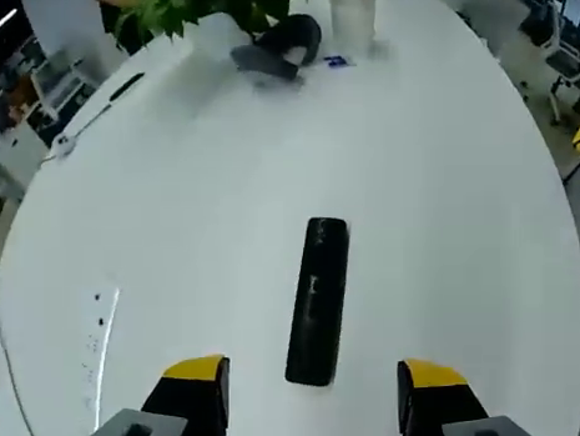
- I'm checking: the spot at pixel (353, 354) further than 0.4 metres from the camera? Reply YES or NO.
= NO
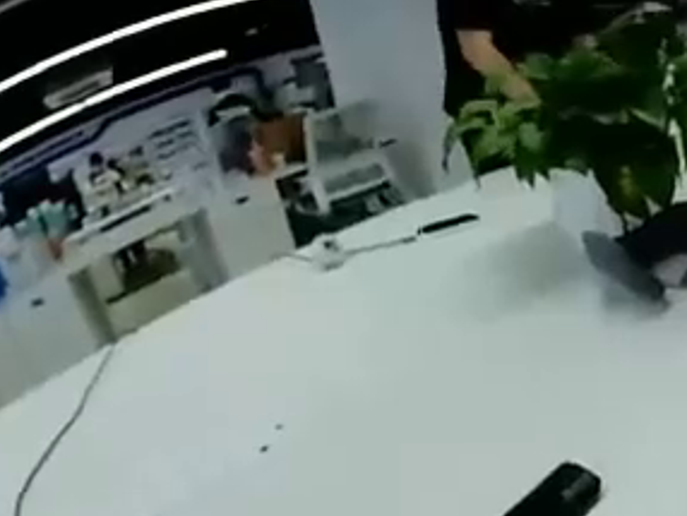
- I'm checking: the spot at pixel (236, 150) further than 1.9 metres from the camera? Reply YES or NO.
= YES
